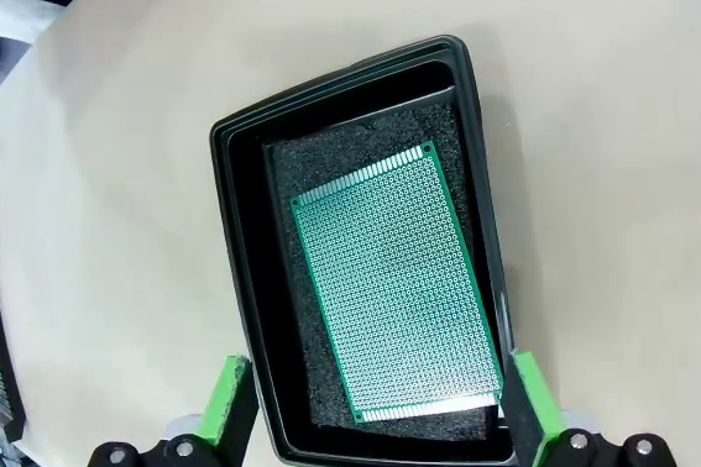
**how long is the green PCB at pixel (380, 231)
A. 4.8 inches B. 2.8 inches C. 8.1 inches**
A

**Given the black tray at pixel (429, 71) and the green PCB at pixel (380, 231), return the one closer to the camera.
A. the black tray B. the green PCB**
A

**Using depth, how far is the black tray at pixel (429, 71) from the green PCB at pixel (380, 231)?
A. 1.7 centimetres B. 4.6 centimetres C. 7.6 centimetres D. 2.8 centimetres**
C

